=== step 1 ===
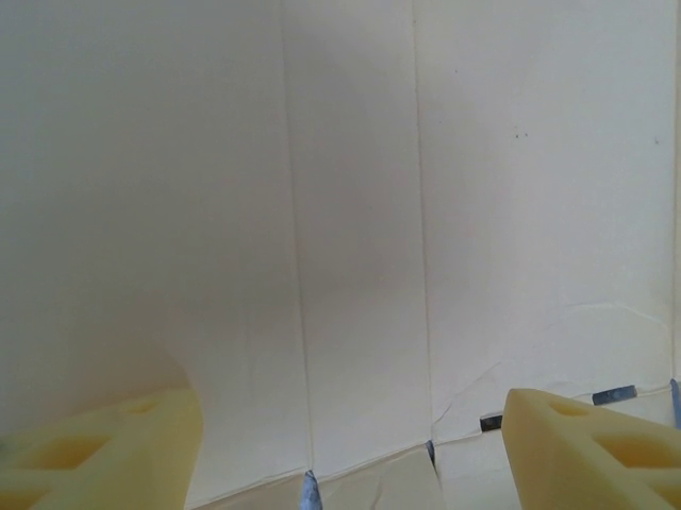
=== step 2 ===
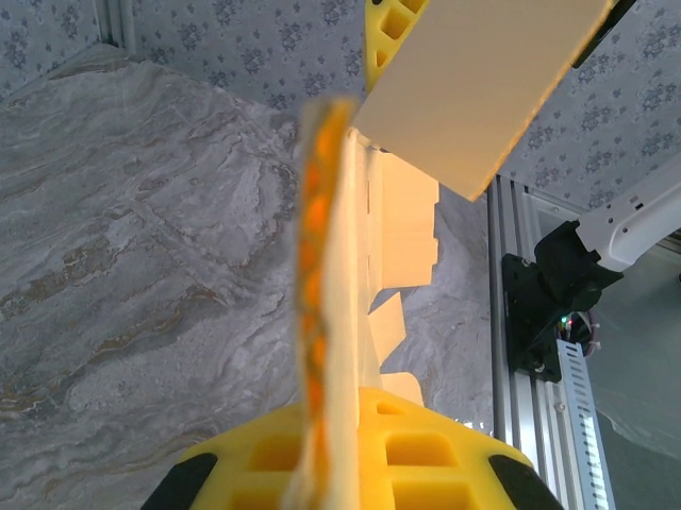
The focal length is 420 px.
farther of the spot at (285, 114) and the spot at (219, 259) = The spot at (285, 114)
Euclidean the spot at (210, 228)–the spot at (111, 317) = 15.5cm
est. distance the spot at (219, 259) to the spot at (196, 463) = 45.2cm
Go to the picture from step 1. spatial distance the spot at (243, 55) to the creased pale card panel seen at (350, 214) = 4.7cm
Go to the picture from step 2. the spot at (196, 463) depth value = 6.1cm
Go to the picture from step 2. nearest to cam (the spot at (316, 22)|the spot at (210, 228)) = The spot at (210, 228)
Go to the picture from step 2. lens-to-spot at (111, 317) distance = 41.3cm
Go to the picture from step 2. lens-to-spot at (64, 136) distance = 54.1cm
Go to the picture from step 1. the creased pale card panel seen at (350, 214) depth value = 11.3cm
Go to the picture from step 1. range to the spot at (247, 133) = 9.9cm
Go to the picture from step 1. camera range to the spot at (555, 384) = 15.5cm
